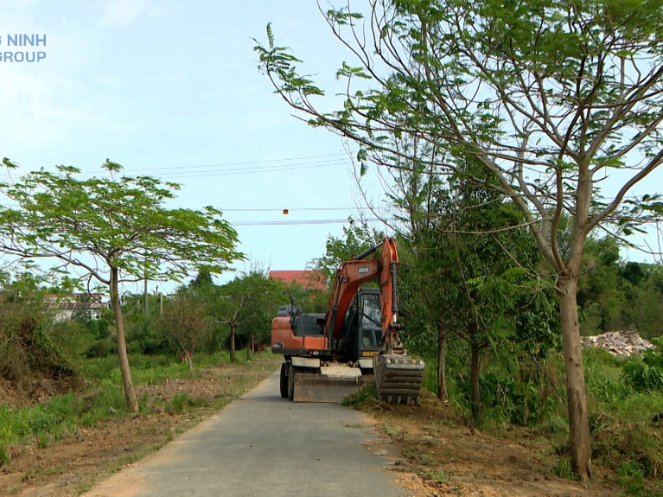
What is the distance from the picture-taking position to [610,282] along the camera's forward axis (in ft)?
145

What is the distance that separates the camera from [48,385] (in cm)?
2184

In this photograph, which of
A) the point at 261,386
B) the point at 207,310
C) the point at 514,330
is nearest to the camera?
the point at 514,330

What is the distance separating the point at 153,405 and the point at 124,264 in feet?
12.6

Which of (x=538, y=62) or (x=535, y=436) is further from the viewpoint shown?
(x=535, y=436)

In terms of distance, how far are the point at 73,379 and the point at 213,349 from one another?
814 inches

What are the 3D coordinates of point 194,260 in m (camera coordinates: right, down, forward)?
(-3.02, 0.27, 15.70)

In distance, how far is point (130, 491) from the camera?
26.5 feet

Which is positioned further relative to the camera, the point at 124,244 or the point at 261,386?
the point at 261,386

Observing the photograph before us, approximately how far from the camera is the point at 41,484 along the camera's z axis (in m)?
9.06

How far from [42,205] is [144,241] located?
2088 millimetres

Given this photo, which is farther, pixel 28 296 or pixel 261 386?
pixel 261 386

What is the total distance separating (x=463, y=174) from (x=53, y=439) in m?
8.71

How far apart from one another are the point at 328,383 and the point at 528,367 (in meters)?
5.22

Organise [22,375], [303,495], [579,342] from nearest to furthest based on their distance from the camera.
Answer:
[303,495], [579,342], [22,375]

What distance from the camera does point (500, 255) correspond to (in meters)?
13.7

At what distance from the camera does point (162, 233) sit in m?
14.7

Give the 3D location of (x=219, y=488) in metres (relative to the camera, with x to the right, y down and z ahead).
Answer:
(-1.27, 2.74, 8.17)

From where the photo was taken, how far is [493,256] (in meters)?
13.7

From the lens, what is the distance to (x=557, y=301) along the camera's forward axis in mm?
14165

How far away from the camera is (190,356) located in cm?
3125

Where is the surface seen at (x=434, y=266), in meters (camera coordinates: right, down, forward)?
(1.67, 0.30, 11.81)

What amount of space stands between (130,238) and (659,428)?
10104mm
